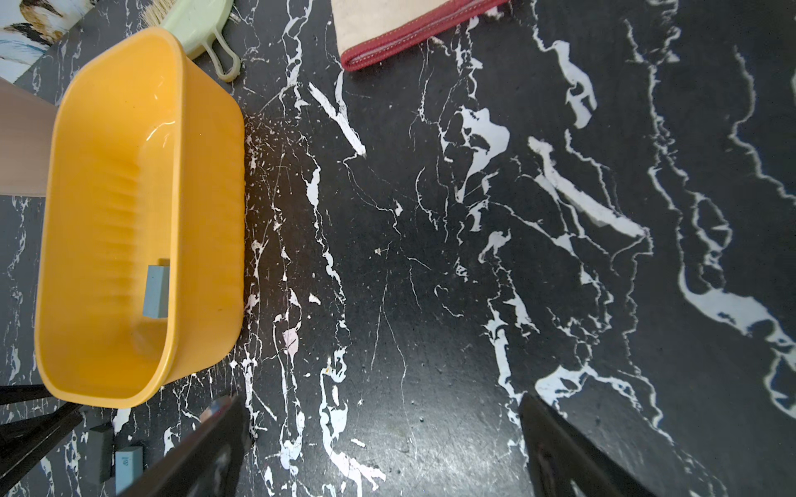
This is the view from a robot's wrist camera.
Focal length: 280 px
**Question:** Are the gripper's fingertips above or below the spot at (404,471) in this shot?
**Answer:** In the shot, the gripper's fingertips are above the spot at (404,471).

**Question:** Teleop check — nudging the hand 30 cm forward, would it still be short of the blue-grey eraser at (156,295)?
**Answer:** no

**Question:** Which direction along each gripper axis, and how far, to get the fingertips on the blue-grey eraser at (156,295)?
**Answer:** Move 21 cm left, 6 cm down and 14 cm forward.

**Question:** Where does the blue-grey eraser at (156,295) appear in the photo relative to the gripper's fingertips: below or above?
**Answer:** In the photo, the blue-grey eraser at (156,295) is above the gripper's fingertips.

